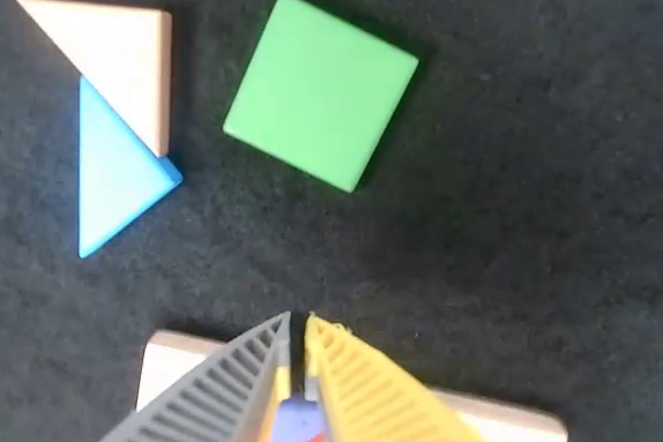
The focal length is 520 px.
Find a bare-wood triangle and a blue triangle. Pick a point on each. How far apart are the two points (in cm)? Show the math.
Bare-wood triangle: at (119, 51), depth ~ 10.6 cm
Blue triangle: at (112, 179), depth ~ 11.8 cm
Offset across the image ~ 2.6 cm
Depth offset = 11.8 - 10.6 = 1.2 cm
Straight-line distance = sqrt(offset across the image**2 + depth offset**2) = sqrt(2.6**2 + 1.2**2) = 2.9 cm
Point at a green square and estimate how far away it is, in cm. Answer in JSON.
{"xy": [320, 91], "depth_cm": 10.8}
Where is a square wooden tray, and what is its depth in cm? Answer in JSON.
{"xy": [176, 354], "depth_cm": 13.2}
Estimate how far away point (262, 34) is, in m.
0.106
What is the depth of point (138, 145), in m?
0.115
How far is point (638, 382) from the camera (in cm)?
14.3
